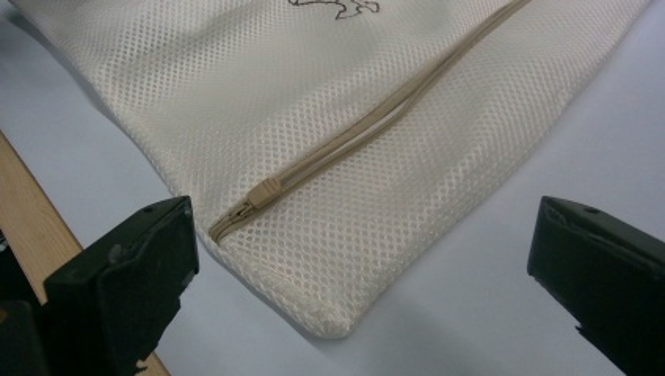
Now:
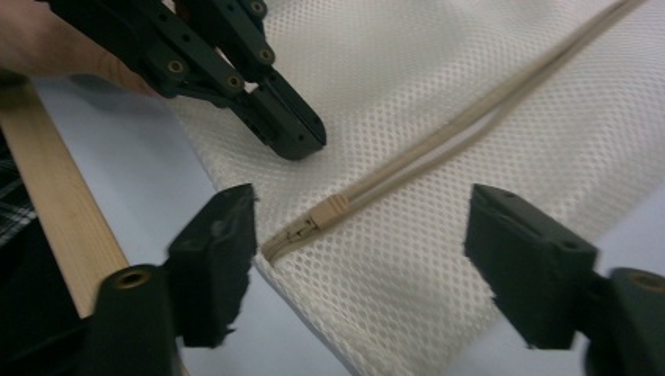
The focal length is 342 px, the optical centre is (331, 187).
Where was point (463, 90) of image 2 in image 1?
[377, 86]
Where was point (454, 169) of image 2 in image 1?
[373, 150]
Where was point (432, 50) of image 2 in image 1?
[351, 59]
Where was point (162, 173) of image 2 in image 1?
[122, 185]
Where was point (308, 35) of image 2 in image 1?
[246, 58]
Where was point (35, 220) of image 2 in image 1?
[7, 248]
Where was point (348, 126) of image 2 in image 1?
[281, 125]
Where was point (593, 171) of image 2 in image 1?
[485, 137]
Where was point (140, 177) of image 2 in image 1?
[102, 192]
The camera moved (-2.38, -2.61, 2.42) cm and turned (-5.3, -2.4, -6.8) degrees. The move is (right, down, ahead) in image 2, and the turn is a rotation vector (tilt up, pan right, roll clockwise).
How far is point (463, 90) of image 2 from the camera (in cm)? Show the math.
Same point in image 1: (377, 86)
Lens distortion: small
Without the rotation = (377, 86) rotated by (5.3, 2.4, 6.8) degrees = (407, 57)
Disparity in x = 407 − 463 = -56 px
Pixels from centre = 407 − 331 = 76 px
Depth = (focal length × move right − pixels from centre × move ahead) / disparity = (342 × (-2.38) − 76 × 2.42) / (-56) = (-813.96 − 183.92) / (-56) = -997.88 / (-56) = 17.8 cm
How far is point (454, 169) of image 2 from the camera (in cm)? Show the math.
Same point in image 1: (373, 150)
Lens distortion: small
Without the rotation = (373, 150) rotated by (5.3, 2.4, 6.8) degrees = (394, 124)
Disparity in x = 394 − 454 = -60 px
Pixels from centre = 394 − 331 = 63 px
Depth = (focal length × move right − pixels from centre × move ahead) / disparity = (342 × (-2.38) − 63 × 2.42) / (-60) = (-813.96 − 152.46) / (-60) = -966.42 / (-60) = 16.1 cm
